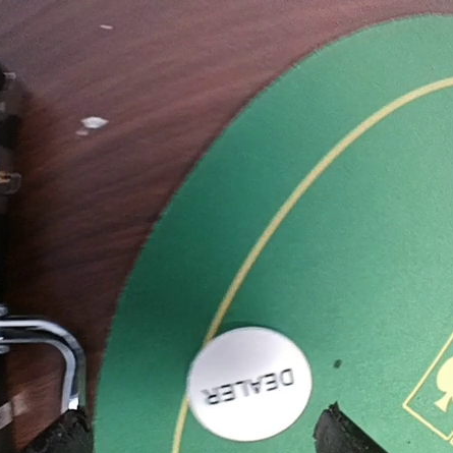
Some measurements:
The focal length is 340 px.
### Give the distance from the end effector fingertips to the white dealer disc. Give it in centimetres.
3.6

